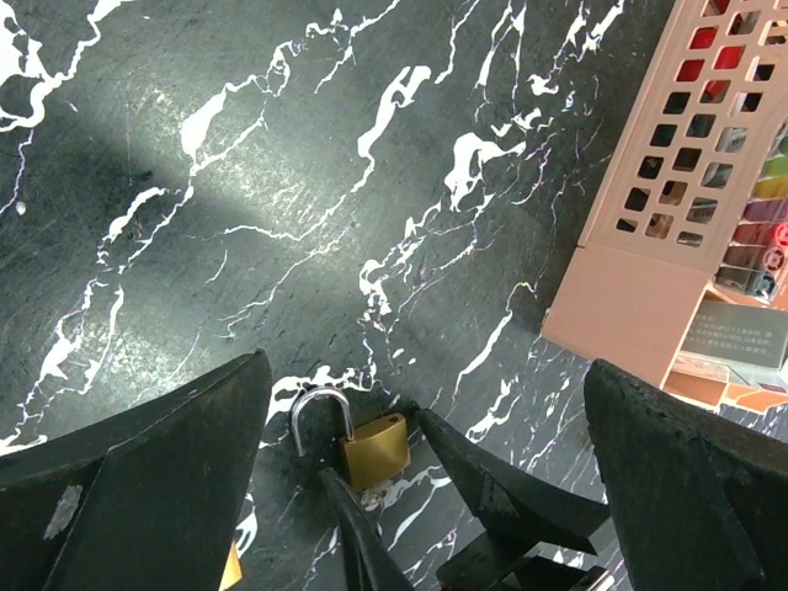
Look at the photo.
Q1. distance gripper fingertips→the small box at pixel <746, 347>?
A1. 204 millimetres

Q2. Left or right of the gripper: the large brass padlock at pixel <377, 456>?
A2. left

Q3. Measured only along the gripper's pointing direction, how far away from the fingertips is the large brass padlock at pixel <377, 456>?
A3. 36 millimetres

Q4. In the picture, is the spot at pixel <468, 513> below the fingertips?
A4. yes

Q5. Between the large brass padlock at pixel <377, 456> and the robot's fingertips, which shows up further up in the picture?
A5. the robot's fingertips

